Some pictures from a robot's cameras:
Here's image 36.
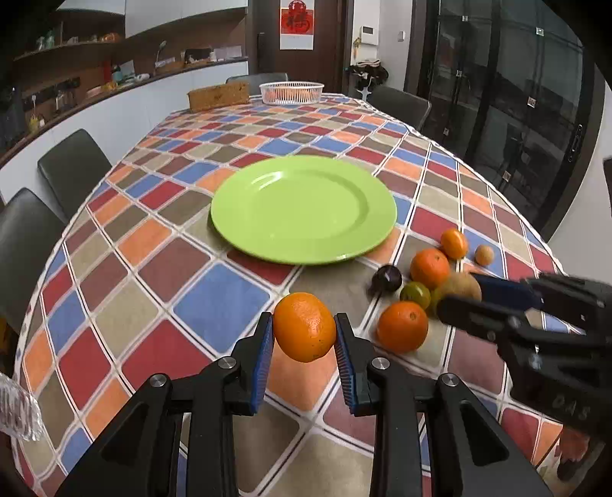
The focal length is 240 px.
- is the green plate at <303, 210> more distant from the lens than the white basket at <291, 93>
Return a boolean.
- false
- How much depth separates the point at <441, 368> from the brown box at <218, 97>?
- 59.2 centimeters
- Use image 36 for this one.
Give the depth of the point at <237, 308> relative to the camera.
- 19.1 centimeters
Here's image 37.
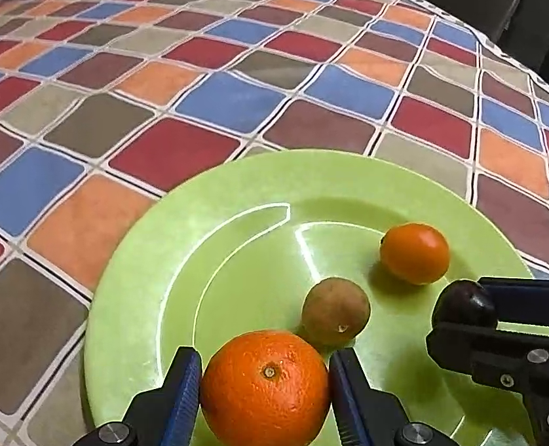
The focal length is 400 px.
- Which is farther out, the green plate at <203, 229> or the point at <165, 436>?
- the green plate at <203, 229>
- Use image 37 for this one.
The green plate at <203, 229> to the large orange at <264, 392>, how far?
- 11.0 centimeters
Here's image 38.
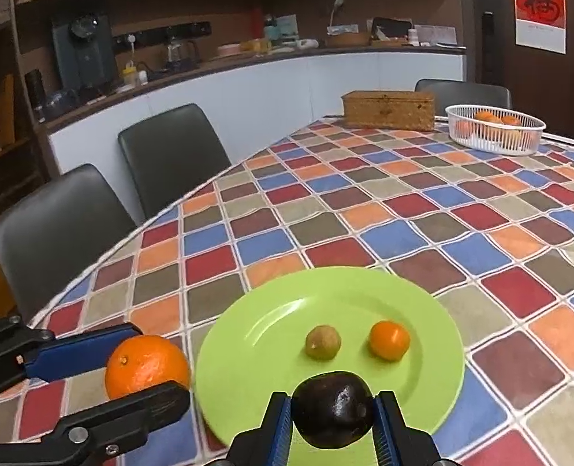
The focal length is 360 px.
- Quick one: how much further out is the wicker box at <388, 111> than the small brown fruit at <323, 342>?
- 65.9 centimeters
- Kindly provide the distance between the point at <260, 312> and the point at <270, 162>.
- 52.6 centimeters
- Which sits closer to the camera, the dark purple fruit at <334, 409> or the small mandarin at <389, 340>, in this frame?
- the dark purple fruit
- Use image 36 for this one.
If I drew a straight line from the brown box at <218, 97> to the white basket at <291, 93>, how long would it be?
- 30.3 centimeters
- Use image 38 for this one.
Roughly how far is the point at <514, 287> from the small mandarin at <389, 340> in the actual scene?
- 17.8 centimeters
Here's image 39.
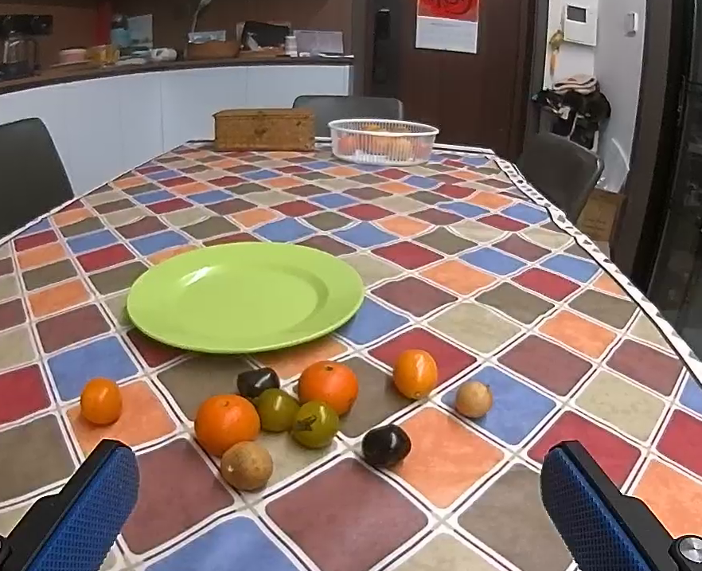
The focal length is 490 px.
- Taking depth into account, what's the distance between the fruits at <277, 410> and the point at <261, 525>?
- 7.8 centimeters
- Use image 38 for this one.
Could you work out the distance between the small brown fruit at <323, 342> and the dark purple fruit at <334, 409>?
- 17.6 centimeters
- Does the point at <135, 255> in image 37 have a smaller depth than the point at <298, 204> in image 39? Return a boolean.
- true
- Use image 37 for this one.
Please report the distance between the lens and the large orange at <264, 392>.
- 10.1 centimeters
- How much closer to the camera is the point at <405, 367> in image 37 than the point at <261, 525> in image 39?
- 7.3 centimeters
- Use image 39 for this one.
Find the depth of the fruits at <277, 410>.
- 29.8 centimeters
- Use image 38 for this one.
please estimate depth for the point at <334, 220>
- 50.4 centimeters
